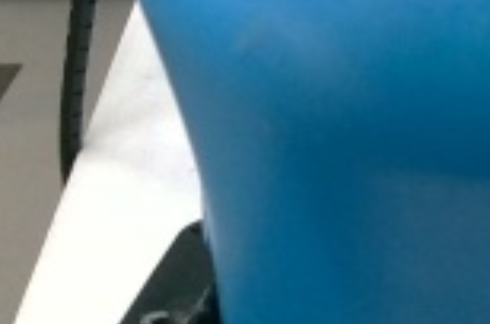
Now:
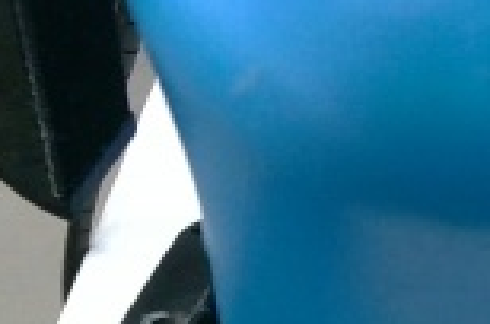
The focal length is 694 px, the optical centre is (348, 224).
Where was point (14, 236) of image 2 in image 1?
out of view
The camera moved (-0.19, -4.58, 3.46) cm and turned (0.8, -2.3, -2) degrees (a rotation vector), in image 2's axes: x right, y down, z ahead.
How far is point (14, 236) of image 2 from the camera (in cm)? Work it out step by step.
In image 1: out of view, so can't triangulate
Depth by eye ≈ 133.0 cm
